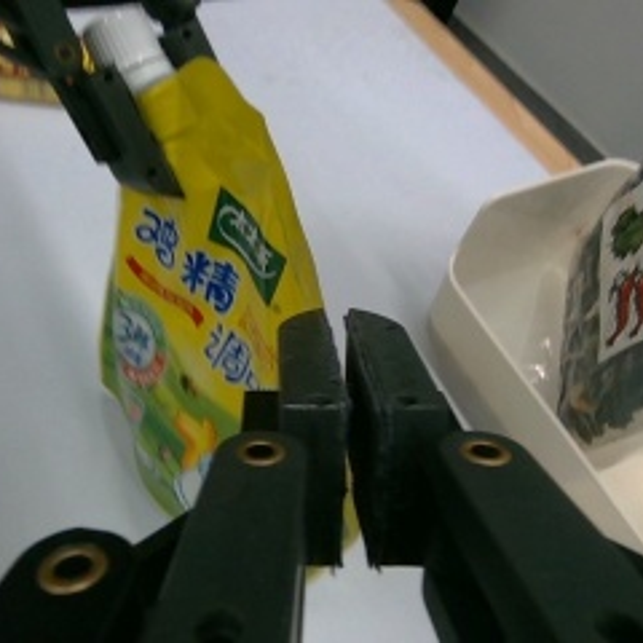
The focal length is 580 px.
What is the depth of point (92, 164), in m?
0.396
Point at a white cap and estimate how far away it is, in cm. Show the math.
Pixel: (119, 36)
Edges: (100, 61), (153, 35)
Apparent size = √((153 - 100)² + (61 - 35)²) = 59 px
Actual size ≈ 1.6 cm
Distance = focal length × actual size / apparent size = 580 × 1.6 / 59 = 15.7 cm
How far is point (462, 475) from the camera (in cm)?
6.5
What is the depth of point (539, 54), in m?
1.513
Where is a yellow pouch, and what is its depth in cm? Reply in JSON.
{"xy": [212, 274], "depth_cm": 17.1}
